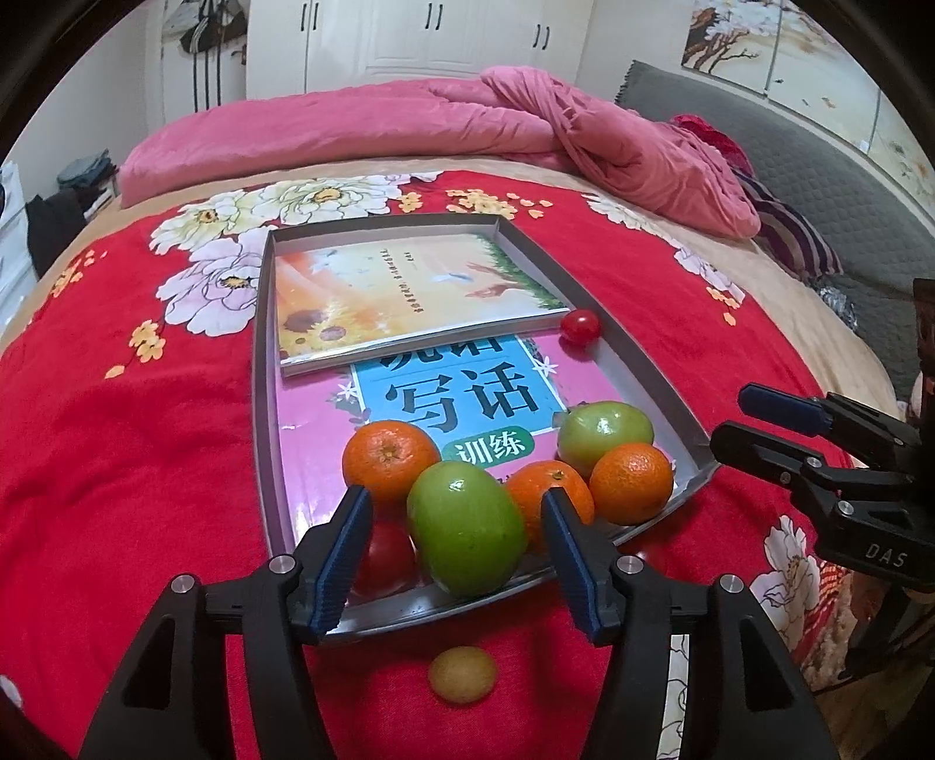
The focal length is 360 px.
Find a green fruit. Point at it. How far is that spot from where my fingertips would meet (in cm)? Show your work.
Where the fingertips would meet: pixel (459, 494), depth ≈ 13.1 cm
Green fruit: pixel (466, 524), depth ≈ 10.6 cm
Forward = object depth − fingertip depth = 10.6 − 13.1 = -2.5 cm
Right of the fingertips ≈ 0.2 cm
Down from the fingertips ≈ 0.3 cm
Straight-line distance = √(forward² + right² + down²) = √((-2.5)² + 0.2² + 0.3²) = 2.5 cm
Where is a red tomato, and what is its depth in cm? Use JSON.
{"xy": [387, 568], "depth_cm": 11.8}
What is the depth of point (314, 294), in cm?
23.4
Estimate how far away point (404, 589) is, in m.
0.124
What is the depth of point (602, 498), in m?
0.136
